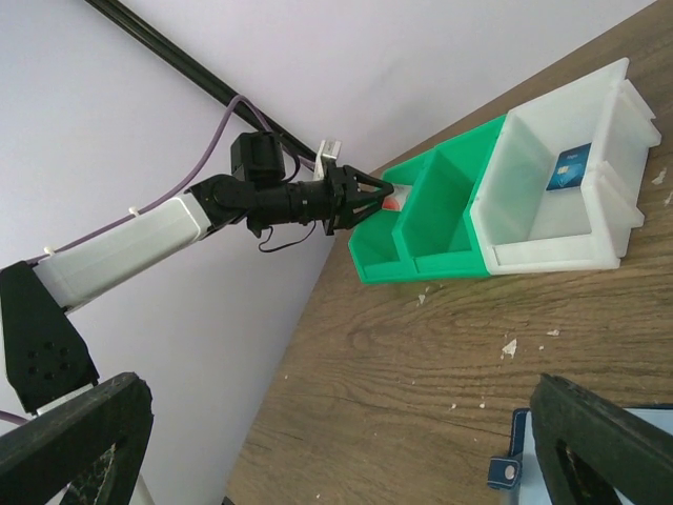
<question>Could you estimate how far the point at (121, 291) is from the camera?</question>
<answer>71.8 cm from the camera.</answer>
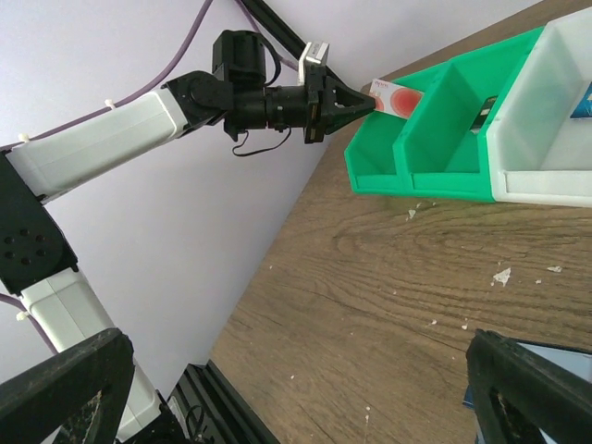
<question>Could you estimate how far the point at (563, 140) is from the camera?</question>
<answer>35.8 cm from the camera.</answer>
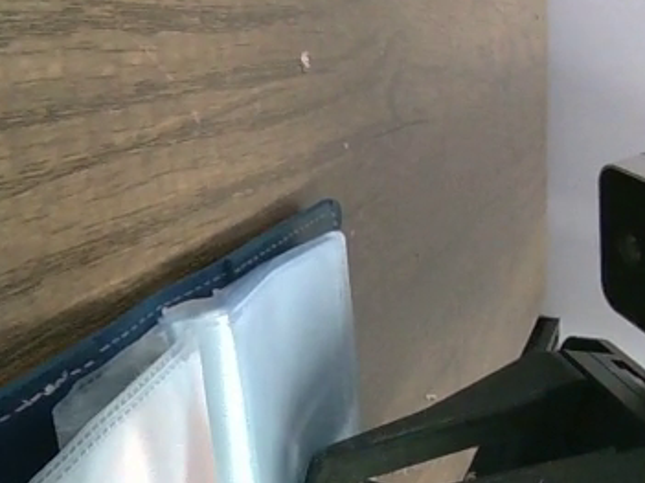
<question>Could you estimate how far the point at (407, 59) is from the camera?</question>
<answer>28.3 cm from the camera.</answer>
